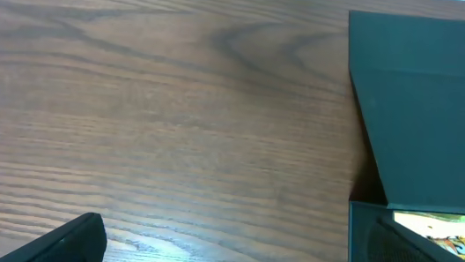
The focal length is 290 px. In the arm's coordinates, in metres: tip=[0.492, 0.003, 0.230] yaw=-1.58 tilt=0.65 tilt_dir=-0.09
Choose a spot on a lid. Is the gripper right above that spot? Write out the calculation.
Lid: at (443, 137)
Going straight down, the gripper lands at: (220, 197)
Error right in the picture ≈ 0.237 m
Error up in the picture ≈ 0.065 m
Picture right, in the arm's axes = (cos(yaw), sin(yaw)) = (cos(-1.58), sin(-1.58)) = (-0.009, -1.000)
Picture up, in the arm's axes = (-sin(yaw), cos(yaw)) = (1.000, -0.009)
Move = error right × picture right + error up × picture up = 0.237 × (-0.009, -1.000) + 0.065 × (1.000, -0.009) = (0.063, -0.238) m
New position = tip + move = (0.492, 0.003) + (0.063, -0.238) = (0.555, -0.235) m
Distance to move = √(0.063² + (-0.238)²) = 0.246 m
Lined up (within 0.02 m)? 0.246 ≥ 0.02, so no
